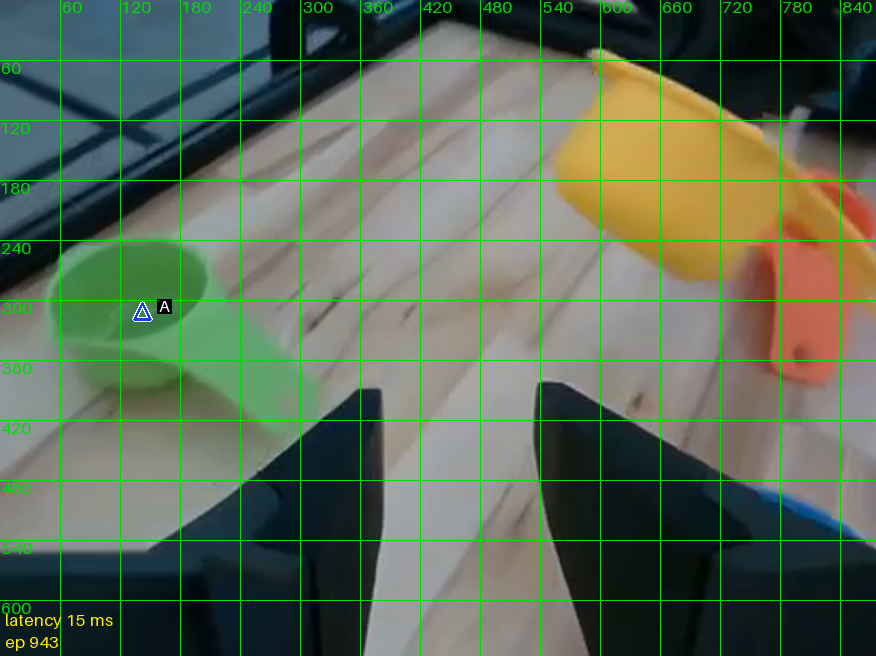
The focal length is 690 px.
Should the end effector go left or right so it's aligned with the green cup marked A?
Hmm, left.
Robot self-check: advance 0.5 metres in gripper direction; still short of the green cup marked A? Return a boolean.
False
